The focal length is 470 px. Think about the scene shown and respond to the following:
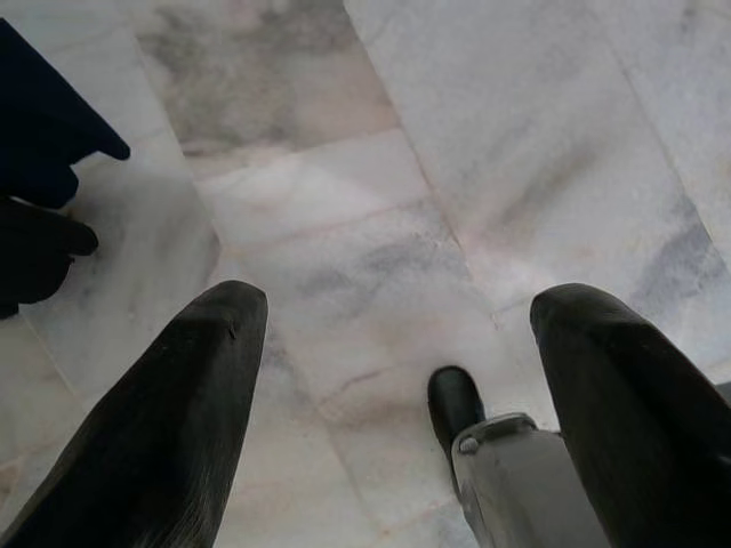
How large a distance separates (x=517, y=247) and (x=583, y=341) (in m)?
0.59

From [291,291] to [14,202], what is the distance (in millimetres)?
325

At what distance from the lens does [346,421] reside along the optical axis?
63.2 centimetres

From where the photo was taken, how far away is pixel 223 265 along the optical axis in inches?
26.01

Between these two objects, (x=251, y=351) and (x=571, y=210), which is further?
(x=571, y=210)

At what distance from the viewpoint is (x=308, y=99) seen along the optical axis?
677 mm

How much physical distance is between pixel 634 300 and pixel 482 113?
0.34m

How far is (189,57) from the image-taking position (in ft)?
2.27

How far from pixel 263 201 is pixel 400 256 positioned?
0.21m

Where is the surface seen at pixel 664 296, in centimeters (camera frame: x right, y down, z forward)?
(40.1, 3.0, 63.6)

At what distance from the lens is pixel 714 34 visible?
67.0 centimetres

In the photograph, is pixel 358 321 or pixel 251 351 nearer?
pixel 251 351

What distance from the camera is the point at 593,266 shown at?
25.25 inches

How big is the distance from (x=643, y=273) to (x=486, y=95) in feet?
1.09

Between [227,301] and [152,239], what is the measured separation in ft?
2.16

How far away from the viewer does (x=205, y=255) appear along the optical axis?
0.66 meters

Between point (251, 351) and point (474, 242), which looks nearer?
point (251, 351)

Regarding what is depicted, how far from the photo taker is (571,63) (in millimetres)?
670

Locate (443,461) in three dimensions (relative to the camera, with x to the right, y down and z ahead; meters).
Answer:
(0.097, 0.252, 0.623)

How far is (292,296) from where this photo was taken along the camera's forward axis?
651mm

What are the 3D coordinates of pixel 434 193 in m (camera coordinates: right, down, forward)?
(0.089, -0.113, 0.656)
